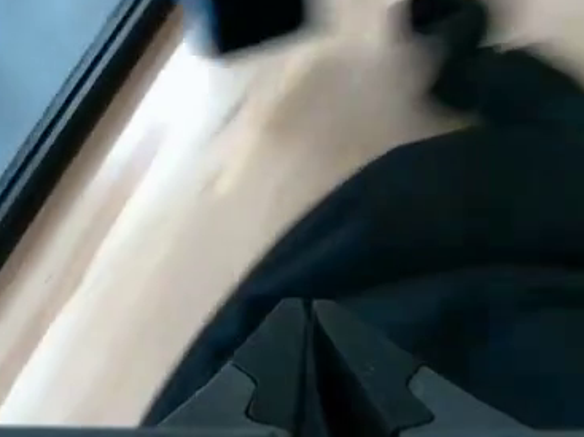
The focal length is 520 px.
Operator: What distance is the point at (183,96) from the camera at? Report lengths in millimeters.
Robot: approximately 335mm
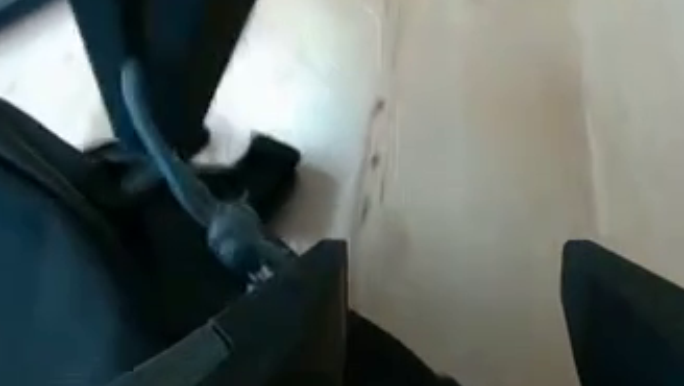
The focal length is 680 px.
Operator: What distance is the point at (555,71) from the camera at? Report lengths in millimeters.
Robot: approximately 240mm
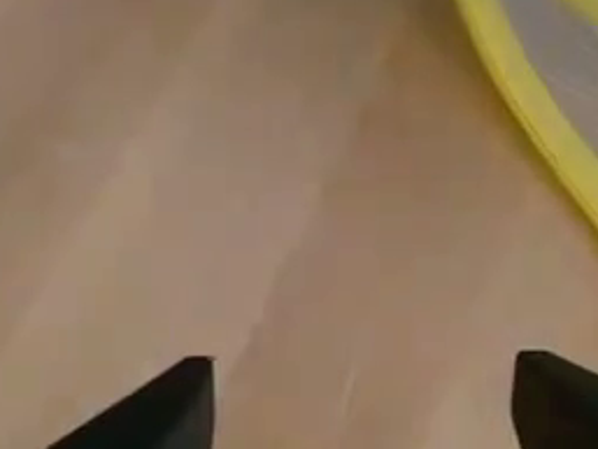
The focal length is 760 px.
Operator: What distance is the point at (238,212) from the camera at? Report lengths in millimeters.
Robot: approximately 170mm
